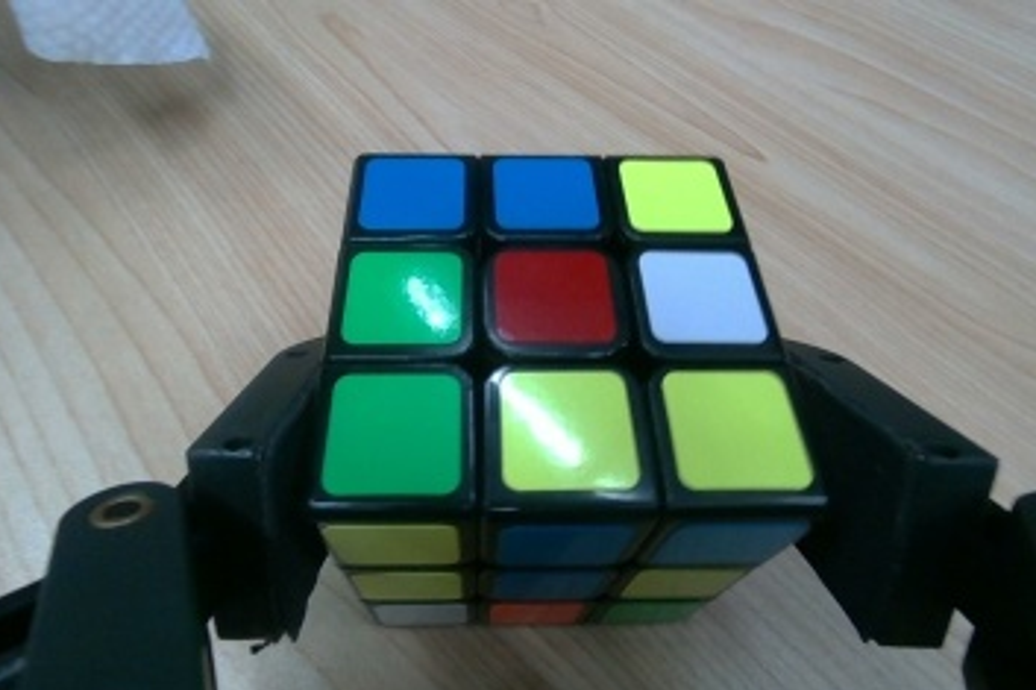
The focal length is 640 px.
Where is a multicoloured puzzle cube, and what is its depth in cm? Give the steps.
Position in the image: (564, 477)
Edge pixels: (321, 390), (788, 390)
Span in pixels = 788 - 321 = 467 px
Real span ≈ 4.7 cm
Depth = focal length × real span / span in pixels = 640 × 4.7 / 467 = 6.4 cm
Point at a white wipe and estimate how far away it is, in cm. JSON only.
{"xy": [121, 33], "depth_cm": 16.2}
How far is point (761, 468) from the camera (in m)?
0.060
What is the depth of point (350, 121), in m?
0.188
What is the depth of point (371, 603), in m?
0.086
